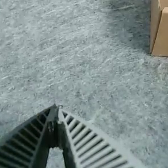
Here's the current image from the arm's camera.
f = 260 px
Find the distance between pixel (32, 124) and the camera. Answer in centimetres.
11.4 centimetres
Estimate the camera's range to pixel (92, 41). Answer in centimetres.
22.5 centimetres
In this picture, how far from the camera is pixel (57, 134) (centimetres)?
12.3 centimetres
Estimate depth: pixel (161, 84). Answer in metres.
0.198 metres
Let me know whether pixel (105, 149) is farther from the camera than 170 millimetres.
No
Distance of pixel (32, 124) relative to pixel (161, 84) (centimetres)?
11.8 centimetres
